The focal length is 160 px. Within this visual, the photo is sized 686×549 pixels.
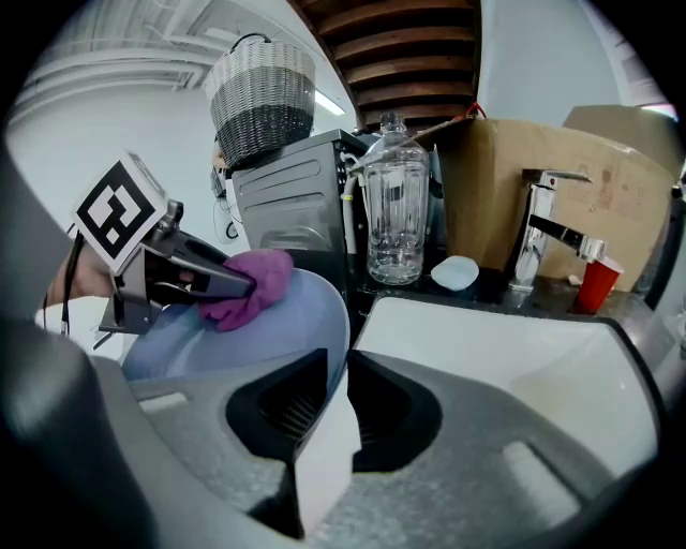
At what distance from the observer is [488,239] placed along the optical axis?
221mm

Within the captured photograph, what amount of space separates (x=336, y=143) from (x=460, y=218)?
1.195 ft

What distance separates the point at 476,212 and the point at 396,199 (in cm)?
19.6

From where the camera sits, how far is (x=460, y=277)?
0.635ft

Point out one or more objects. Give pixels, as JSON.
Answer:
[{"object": "clear plastic bottle", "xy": [397, 204]}, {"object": "red cup", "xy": [598, 284]}, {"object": "chrome faucet", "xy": [541, 231]}, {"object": "cardboard box", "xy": [504, 182]}, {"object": "white sink basin", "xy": [504, 354]}, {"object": "woven basket", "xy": [259, 97]}]

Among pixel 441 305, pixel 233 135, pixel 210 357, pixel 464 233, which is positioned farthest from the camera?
pixel 233 135

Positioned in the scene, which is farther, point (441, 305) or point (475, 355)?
point (441, 305)

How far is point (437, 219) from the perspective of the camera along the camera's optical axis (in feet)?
3.365

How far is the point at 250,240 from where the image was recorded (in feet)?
2.258

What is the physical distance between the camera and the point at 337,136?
13.54 inches

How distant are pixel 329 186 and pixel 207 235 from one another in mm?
1794

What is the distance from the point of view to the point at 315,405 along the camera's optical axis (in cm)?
9.1

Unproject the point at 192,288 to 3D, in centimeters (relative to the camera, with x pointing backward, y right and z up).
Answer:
(-12.4, -14.0, -1.5)

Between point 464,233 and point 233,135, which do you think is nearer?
point 464,233

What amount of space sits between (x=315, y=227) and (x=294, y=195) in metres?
0.125

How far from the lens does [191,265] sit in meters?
0.116

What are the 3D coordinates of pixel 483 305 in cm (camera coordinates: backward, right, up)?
(-16.9, 18.9, -4.2)

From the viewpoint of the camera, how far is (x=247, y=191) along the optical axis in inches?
22.05
